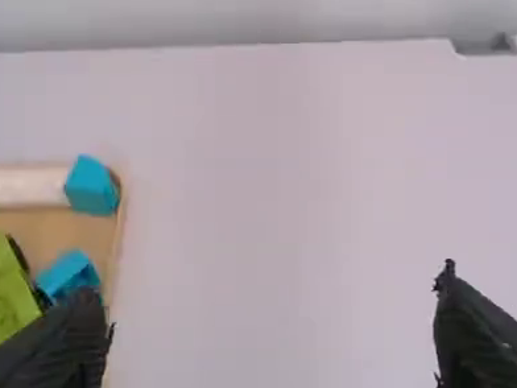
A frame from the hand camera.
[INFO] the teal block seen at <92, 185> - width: 0.04 meters
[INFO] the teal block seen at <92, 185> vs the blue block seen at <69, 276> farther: The teal block
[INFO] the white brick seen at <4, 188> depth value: 0.39 meters
